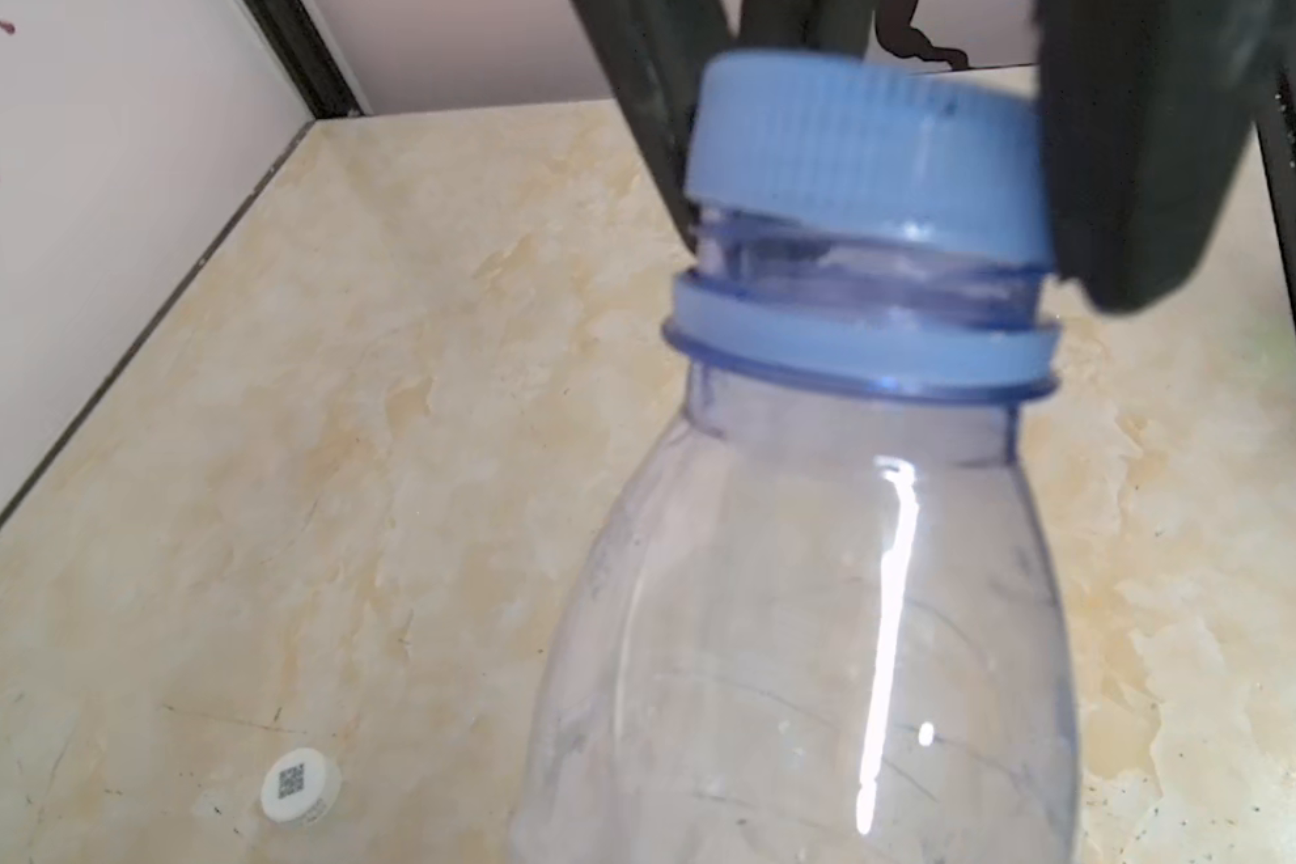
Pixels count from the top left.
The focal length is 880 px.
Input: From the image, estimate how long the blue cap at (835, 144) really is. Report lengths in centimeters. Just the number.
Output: 2.5
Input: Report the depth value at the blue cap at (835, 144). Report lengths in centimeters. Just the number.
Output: 6.0
